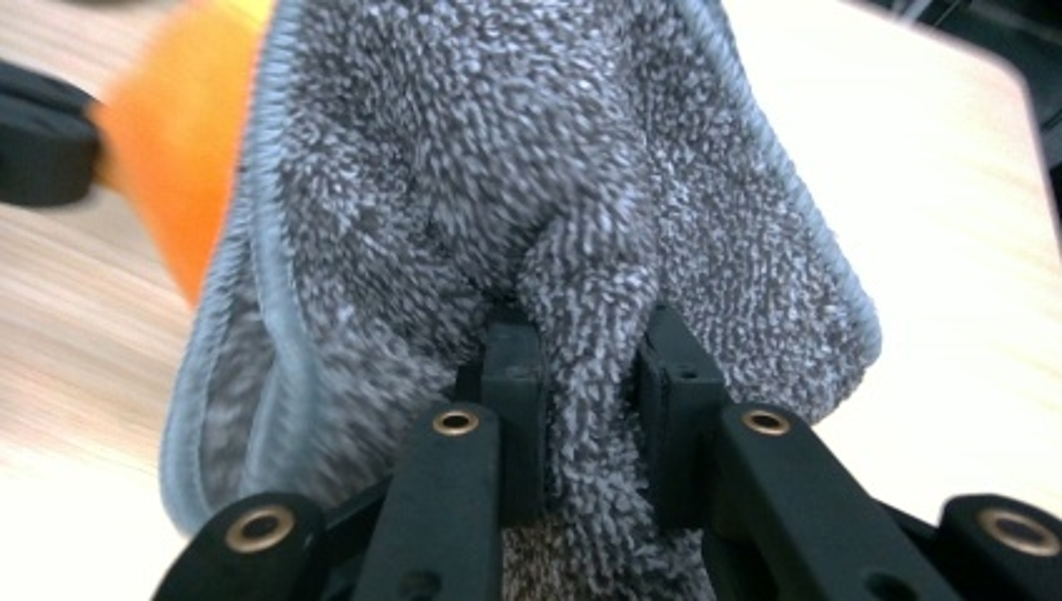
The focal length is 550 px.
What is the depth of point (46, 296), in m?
0.17
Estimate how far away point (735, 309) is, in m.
0.11
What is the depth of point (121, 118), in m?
0.10
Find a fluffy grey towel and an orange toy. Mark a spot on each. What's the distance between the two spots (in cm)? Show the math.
Fluffy grey towel: at (539, 164), depth ≈ 9.0 cm
Orange toy: at (176, 164), depth ≈ 9.8 cm
Gap across the image ≈ 6.6 cm
Depth gap = 9.8 - 9.0 = 0.8 cm
Distance = √(gap across the image² + depth gap²) = √(6.6² + 0.8²) = 6.6 cm
